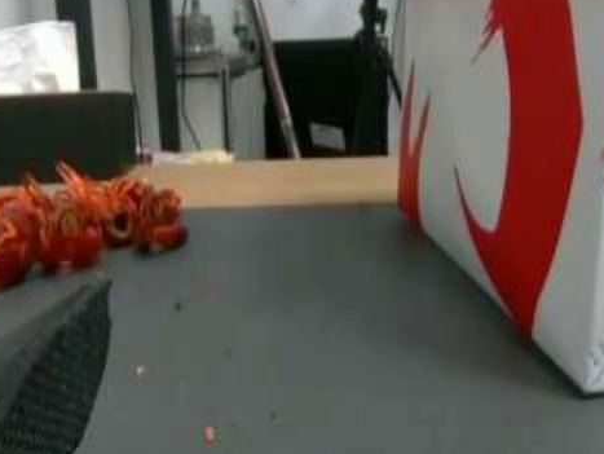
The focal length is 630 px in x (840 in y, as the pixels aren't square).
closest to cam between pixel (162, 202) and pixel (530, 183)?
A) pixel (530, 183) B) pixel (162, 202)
A
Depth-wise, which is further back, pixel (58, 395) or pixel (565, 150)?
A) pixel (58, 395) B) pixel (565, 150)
B
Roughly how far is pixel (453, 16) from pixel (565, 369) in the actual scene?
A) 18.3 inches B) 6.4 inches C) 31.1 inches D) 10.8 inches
B
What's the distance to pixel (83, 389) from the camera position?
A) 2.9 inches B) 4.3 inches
B
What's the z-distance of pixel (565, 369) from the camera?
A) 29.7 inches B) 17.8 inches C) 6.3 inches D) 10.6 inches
D
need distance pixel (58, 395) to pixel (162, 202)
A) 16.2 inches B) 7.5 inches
A
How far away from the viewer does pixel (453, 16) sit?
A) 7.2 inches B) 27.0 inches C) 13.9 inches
C
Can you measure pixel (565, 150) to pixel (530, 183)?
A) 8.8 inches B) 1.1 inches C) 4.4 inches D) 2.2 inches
B
